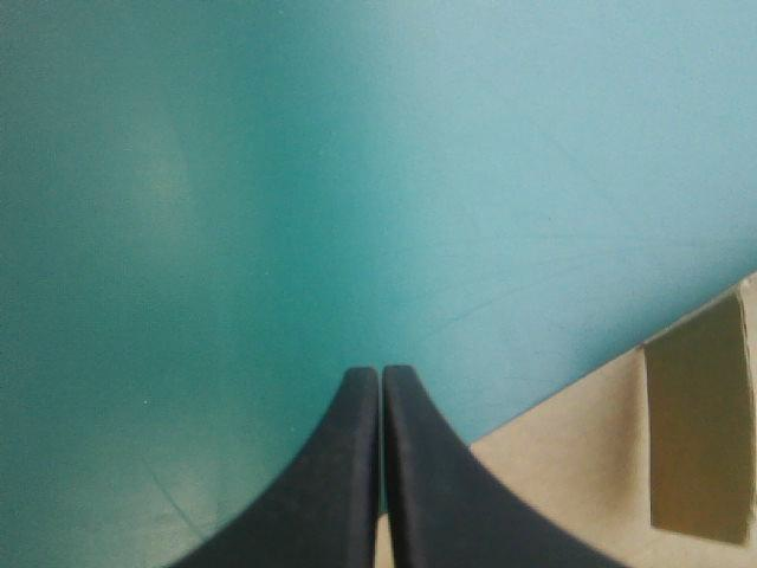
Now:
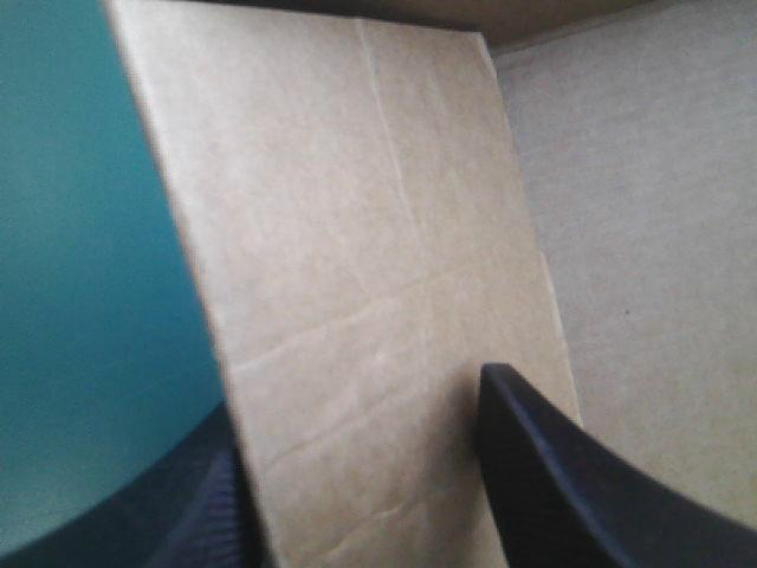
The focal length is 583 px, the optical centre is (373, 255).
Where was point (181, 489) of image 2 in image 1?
on the gripper
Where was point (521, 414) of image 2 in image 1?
on the gripper
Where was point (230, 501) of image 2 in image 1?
on the gripper
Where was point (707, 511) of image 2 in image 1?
on the gripper
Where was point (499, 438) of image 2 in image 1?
on the gripper
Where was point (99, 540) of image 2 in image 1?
on the gripper
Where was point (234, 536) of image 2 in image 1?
on the gripper
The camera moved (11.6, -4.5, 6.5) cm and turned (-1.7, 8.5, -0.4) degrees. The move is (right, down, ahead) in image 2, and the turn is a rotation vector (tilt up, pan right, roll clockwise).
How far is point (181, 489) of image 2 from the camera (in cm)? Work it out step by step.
In image 1: it moves with the camera, so can't triangulate
Depth ≈ 7.5 cm
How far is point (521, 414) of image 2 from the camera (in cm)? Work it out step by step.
In image 1: it moves with the camera, so can't triangulate
Depth ≈ 9.3 cm
